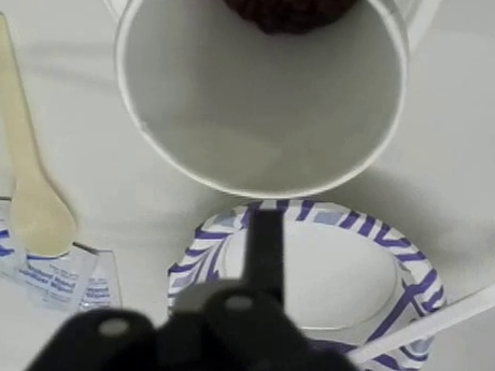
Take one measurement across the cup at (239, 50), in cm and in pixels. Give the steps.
True size ≈ 8.8 cm
Opposite edges: (120, 89), (393, 0)
Apparent size = √((393 - 120)² + (89 - 0)²) = 287 px
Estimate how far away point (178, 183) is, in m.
0.422
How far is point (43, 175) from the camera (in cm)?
42.9
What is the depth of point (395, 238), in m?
0.385
